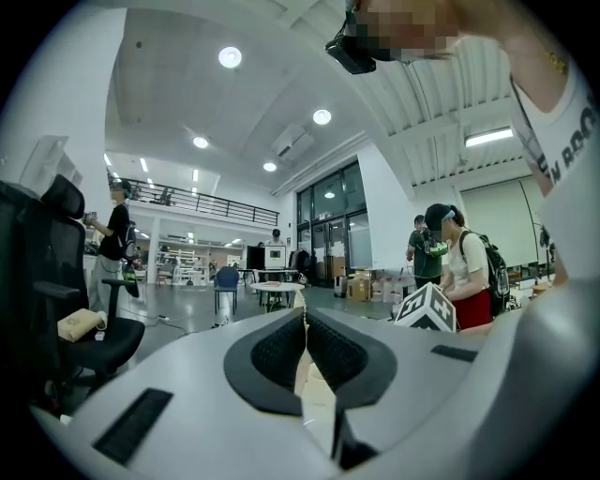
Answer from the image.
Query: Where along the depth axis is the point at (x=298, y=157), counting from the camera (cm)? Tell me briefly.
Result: The camera sees the point at (x=298, y=157) at a depth of 552 cm.
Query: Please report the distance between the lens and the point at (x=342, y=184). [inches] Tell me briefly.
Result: The estimated depth of the point at (x=342, y=184) from the camera is 188 in.
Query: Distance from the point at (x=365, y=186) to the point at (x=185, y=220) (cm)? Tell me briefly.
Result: From the point at (x=185, y=220) to the point at (x=365, y=186) it is 616 cm.
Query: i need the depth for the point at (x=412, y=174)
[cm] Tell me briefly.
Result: The distance from the camera to the point at (x=412, y=174) is 235 cm.
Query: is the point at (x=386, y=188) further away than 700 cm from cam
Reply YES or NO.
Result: NO
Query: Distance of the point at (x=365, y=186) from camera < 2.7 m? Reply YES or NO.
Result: NO
